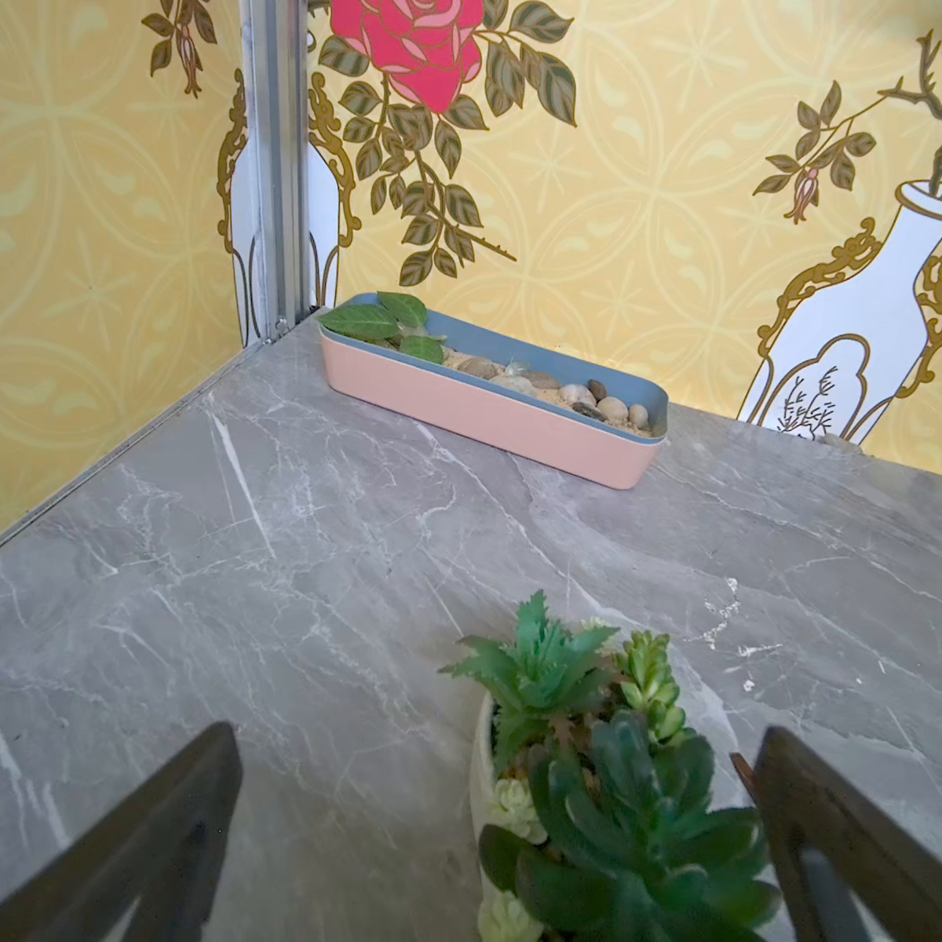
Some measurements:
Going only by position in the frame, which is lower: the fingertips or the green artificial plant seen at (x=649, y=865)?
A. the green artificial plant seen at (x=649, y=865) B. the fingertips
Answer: A
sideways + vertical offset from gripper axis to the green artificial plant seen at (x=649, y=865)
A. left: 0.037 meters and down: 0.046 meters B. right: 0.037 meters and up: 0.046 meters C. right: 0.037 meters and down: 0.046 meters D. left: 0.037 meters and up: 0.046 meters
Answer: C
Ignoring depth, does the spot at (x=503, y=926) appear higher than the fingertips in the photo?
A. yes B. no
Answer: B
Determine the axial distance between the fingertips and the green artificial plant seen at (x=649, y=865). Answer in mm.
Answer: 6 millimeters.
